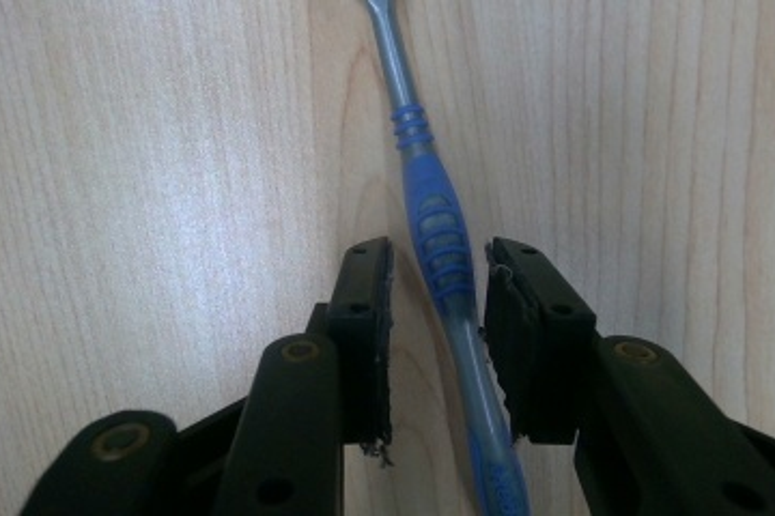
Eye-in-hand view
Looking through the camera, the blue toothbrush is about 4.3 inches away.
